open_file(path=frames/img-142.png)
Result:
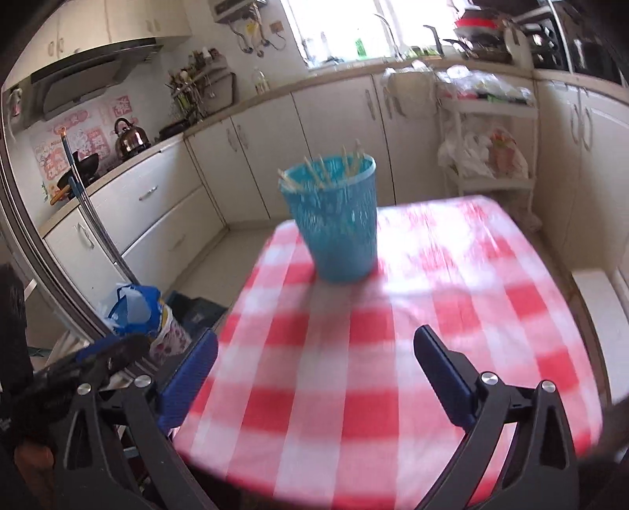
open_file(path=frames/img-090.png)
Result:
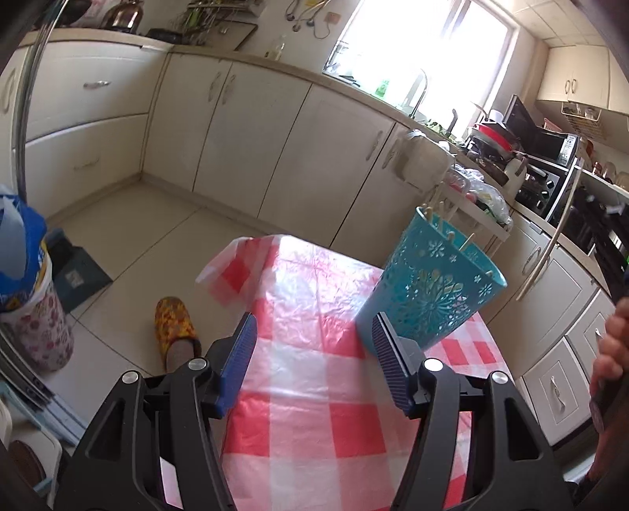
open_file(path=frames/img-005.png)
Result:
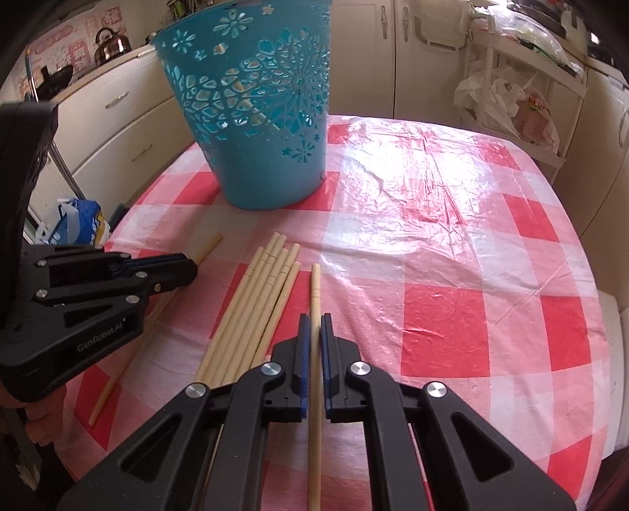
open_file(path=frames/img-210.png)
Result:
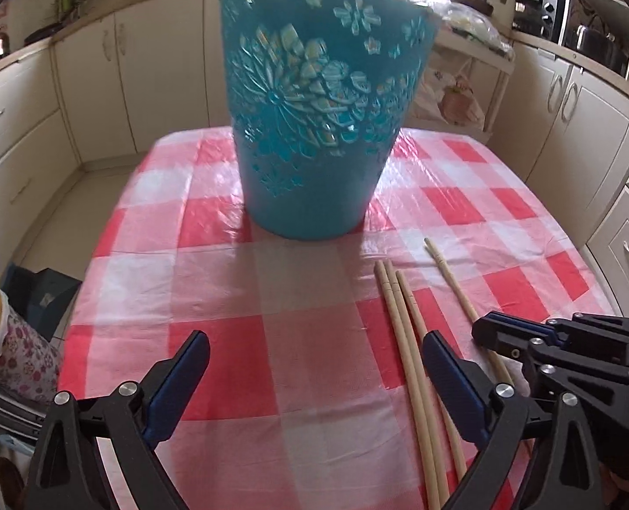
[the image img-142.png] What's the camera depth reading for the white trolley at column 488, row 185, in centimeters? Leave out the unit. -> 67
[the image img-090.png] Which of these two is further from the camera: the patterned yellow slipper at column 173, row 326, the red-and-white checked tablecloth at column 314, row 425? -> patterned yellow slipper
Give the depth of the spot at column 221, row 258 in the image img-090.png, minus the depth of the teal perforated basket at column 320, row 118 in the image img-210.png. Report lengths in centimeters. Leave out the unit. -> 29
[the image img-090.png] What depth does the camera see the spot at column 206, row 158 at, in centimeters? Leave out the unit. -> 100
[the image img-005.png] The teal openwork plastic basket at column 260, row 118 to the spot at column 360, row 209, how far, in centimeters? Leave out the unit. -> 10
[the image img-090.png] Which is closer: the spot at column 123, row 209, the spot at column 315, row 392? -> spot at column 315, row 392
